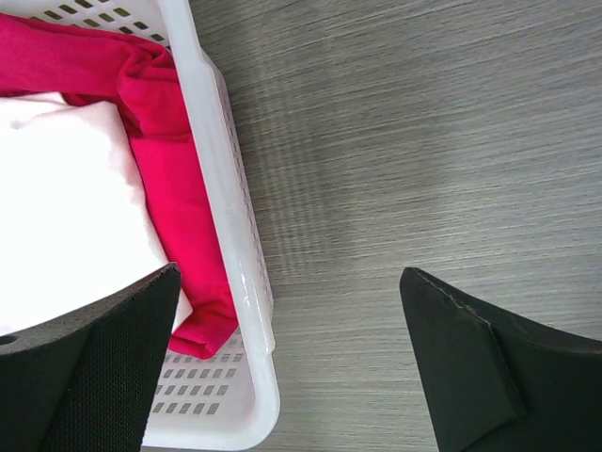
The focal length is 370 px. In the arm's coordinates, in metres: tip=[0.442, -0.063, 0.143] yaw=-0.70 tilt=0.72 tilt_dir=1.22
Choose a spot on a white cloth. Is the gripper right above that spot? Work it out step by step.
White cloth: at (78, 235)
Where the gripper would land: (343, 218)
Error right in the image: about -0.171 m
Error up in the image: about -0.009 m
Image right, in the arm's axes = (cos(yaw), sin(yaw)) = (cos(-0.70), sin(-0.70)) = (0.765, -0.644)
Image up, in the arm's axes = (-sin(yaw), cos(yaw)) = (0.644, 0.765)
Move = error right * image right + error up * image up = -0.171 * (0.765, -0.644) + (-0.009) * (0.644, 0.765) = (-0.137, 0.103) m
Target = tip + move = (0.442, -0.063) + (-0.137, 0.103) = (0.305, 0.040) m
Length of the move = sqrt((-0.137)^2 + 0.103^2) = 0.171 m
Lined up (within 0.02 m)? 0.171 >= 0.02, so no
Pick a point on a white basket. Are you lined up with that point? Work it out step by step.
White basket: at (218, 404)
Where the gripper would land: (343, 218)
Error right in the image: about -0.061 m
Error up in the image: about -0.106 m
Image right, in the arm's axes = (cos(yaw), sin(yaw)) = (cos(-0.70), sin(-0.70)) = (0.765, -0.644)
Image up, in the arm's axes = (-sin(yaw), cos(yaw)) = (0.644, 0.765)
Move = error right * image right + error up * image up = -0.061 * (0.765, -0.644) + (-0.106) * (0.644, 0.765) = (-0.115, -0.042) m
Target = tip + move = (0.442, -0.063) + (-0.115, -0.042) = (0.327, -0.105) m
Length of the move = sqrt((-0.115)^2 + (-0.042)^2) = 0.122 m
Lined up (within 0.02 m)? 0.122 >= 0.02, so no
